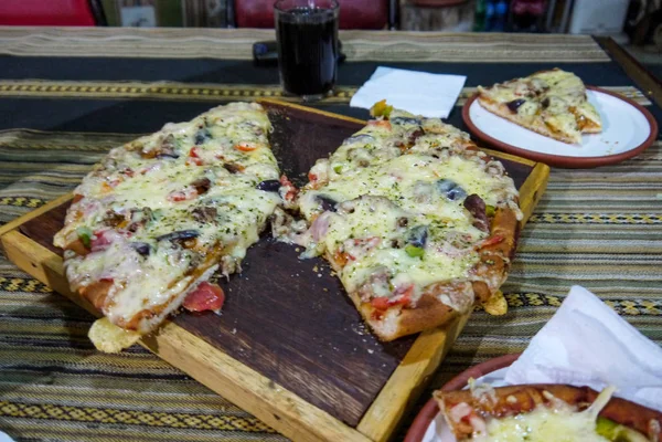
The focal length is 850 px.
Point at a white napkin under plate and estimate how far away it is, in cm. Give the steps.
Location: (410, 92)
Edge pixels: (356, 91), (459, 93)
Size in the image = sqrt((459 - 356)^2 + (93 - 91)^2) = 103 px
Actual size: about 13.1 cm
Distance = focal length * actual size / size in the image = 850 * 13.1 / 103 = 108.1 cm
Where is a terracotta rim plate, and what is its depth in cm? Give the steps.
Location: (593, 148)
Edge pixels: (471, 133), (657, 133)
Size in the image = 657 - 471 = 186 px
Actual size: about 20.8 cm
Distance = focal length * actual size / size in the image = 850 * 20.8 / 186 = 95.1 cm
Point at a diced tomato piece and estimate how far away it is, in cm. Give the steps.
Location: (205, 297)
Edge pixels: (183, 304), (224, 293)
Size in the image = sqrt((224 - 183)^2 + (304 - 293)^2) = 42 px
Actual size: about 3.6 cm
Distance = focal length * actual size / size in the image = 850 * 3.6 / 42 = 72.9 cm
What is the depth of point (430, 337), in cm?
67.3
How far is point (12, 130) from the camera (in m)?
1.04
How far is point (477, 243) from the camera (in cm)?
73.2
